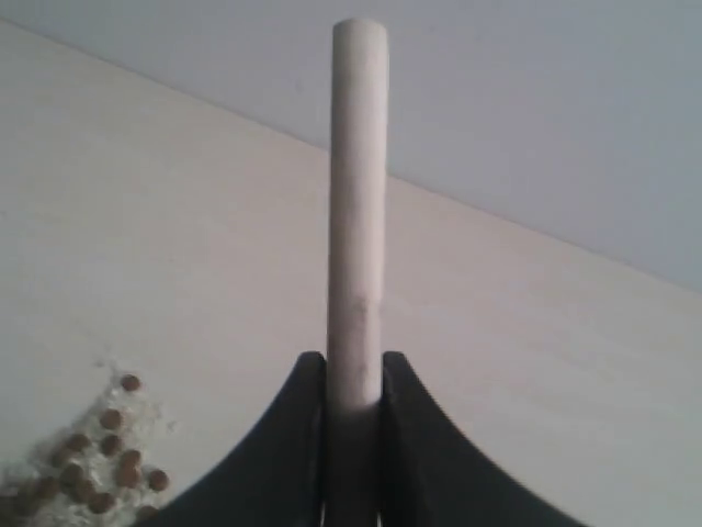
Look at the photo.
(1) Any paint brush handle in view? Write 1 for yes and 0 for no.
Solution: 1
